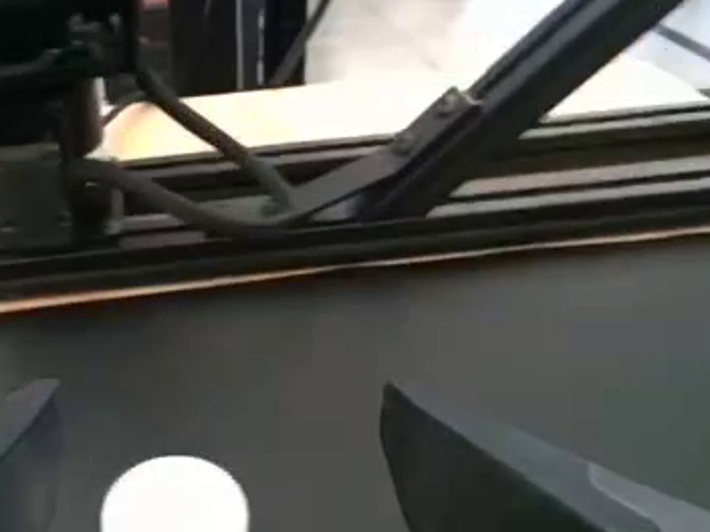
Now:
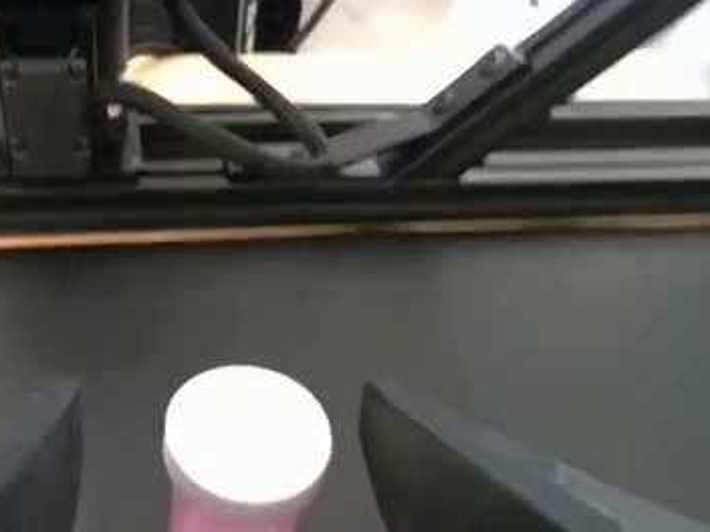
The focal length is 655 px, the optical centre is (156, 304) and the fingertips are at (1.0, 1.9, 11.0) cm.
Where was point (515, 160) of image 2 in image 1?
[486, 187]
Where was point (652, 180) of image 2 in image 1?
[622, 198]
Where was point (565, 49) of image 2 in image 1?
[515, 87]
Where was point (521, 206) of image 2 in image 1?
[495, 233]
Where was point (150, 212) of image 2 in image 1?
[137, 268]
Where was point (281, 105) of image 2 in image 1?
[246, 164]
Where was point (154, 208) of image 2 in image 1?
[140, 264]
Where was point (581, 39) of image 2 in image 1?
[532, 75]
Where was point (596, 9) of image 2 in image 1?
[551, 39]
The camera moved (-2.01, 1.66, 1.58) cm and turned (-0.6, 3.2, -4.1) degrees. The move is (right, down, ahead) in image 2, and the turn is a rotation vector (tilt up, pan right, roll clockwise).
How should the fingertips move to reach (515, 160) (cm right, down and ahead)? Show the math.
Same point in image 1: (486, 187)
Lens distortion: small
Without the rotation = (486, 187) rotated by (0.6, -3.2, 4.1) degrees = (449, 205)
Parallax in x = 449 - 515 = -66 px
Pixels from centre = 449 - 156 = 293 px
Depth = (focal length * move right - pixels from centre * move ahead) / parallax = (655 * (-2.01) - 293 * 1.58) / (-66) = (-1316.55 - 462.94) / (-66) = -1779.49 / (-66) = 27.0 cm
Right of the camera = (x - centre x) * depth / focal length = (515 - 156) * 27.0 / 655 = 14.8 cm
Down from the camera = (y - centre y) * depth / focal length = (160 - 304) * 27.0 / 655 = -5.9 cm
From the fingertips = (right, down, depth) - fingertips = (14.8, -5.9, 27.0) - (1.0, 1.9, 11.0) = (13.8, -7.8, 16.0) cm
Between the fingers? no
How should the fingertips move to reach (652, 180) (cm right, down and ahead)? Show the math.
Same point in image 1: (622, 198)
Lens distortion: small
Without the rotation = (622, 198) rotated by (0.6, -3.2, 4.1) degrees = (576, 226)
Parallax in x = 576 - 652 = -76 px
Pixels from centre = 576 - 156 = 420 px
Depth = (focal length * move right - pixels from centre * move ahead) / parallax = (655 * (-2.01) - 420 * 1.58) / (-76) = (-1316.55 - 663.6) / (-76) = -1980.15 / (-76) = 26.1 cm
Right of the camera: about 20.0 cm
Down from the camera: about -5.0 cm
From the fingertips = (right, down, depth) - fingertips = (20.0, -5.0, 26.1) - (1.0, 1.9, 11.0) = (19.0, -6.9, 15.1) cm
Between the fingers? no
